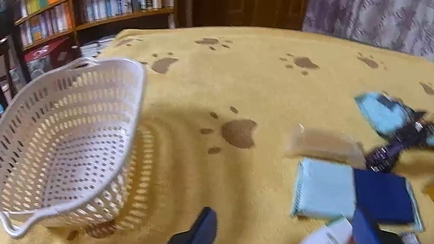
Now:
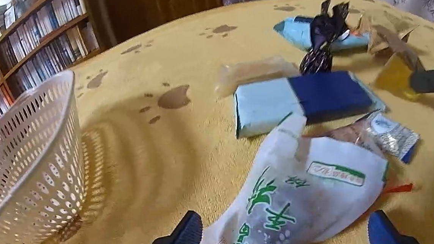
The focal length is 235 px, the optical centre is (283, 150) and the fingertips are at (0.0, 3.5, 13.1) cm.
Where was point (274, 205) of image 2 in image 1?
out of view
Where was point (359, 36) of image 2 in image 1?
[432, 134]
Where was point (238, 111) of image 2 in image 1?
[299, 189]
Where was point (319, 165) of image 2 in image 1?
out of view
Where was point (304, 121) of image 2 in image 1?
[350, 231]
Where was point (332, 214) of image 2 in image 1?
out of view
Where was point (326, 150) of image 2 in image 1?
out of view
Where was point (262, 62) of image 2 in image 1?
[334, 136]
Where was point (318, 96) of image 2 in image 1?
[372, 201]
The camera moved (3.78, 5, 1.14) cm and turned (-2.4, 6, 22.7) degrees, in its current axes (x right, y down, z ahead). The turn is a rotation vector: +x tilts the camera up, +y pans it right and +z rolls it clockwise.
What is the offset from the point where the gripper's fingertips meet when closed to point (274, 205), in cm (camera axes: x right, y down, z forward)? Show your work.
Same point in image 1: out of view, so can't triangulate
Depth by eye: about 10.3 cm
Right of the camera = (x - centre x) * depth / focal length = (274 - 283) * 10.3 / 235 = -0.4 cm
Down from the camera = (y - centre y) * depth / focal length = (205 - 150) * 10.3 / 235 = 2.4 cm
Offset = (right, down, depth) - fingertips = (-0.4, 2.4, 10.3) - (0.0, 3.5, 13.1) = (-0.4, -1.1, -2.8) cm
Between the fingers? maybe
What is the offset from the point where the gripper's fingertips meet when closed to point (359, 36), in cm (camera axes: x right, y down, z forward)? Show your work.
Same point in image 1: (432, 134)
Lens distortion: too large to triangulate
Depth by eye: about 25.4 cm
Right of the camera: about 9.5 cm
Down from the camera: about -14.1 cm
Offset = (right, down, depth) - fingertips = (9.5, -14.1, 25.4) - (0.0, 3.5, 13.1) = (9.5, -17.6, 12.3) cm
Between the fingers? no
